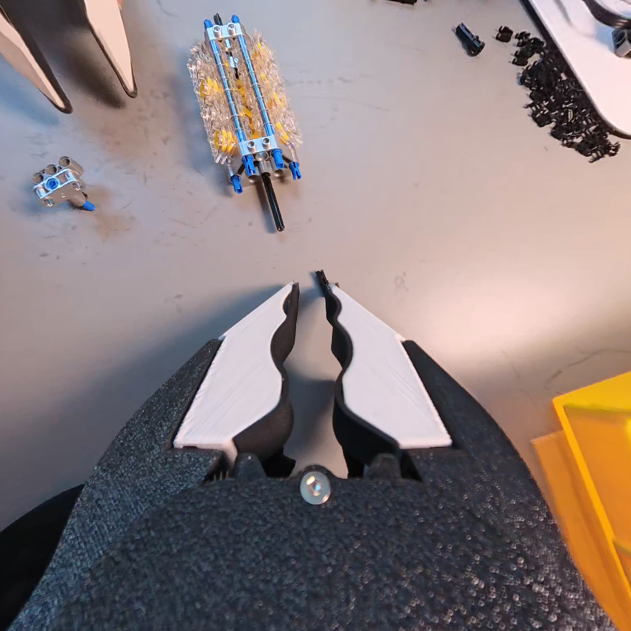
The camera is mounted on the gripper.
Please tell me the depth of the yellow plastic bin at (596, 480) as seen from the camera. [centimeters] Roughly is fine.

12

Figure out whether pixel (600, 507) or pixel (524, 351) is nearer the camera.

pixel (600, 507)

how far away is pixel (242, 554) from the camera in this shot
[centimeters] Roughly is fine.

4

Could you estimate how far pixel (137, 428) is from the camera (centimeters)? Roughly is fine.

7

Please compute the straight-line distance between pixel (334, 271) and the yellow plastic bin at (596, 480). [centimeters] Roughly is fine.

16

